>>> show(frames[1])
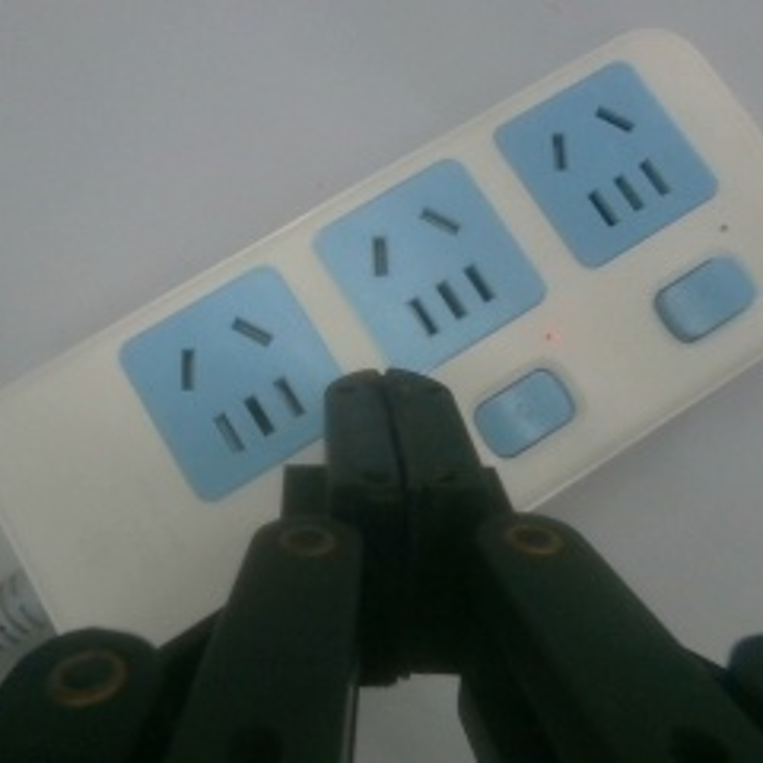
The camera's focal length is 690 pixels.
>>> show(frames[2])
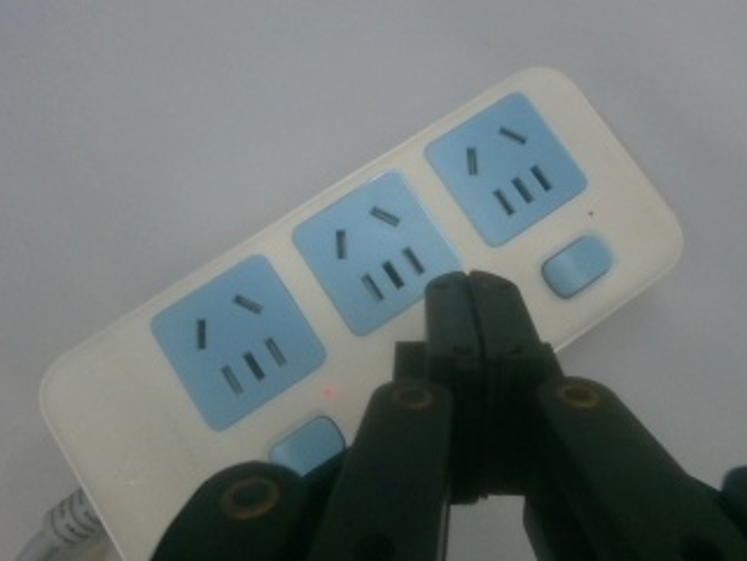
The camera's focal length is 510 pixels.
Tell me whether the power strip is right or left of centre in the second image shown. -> left
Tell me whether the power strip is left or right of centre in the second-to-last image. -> right
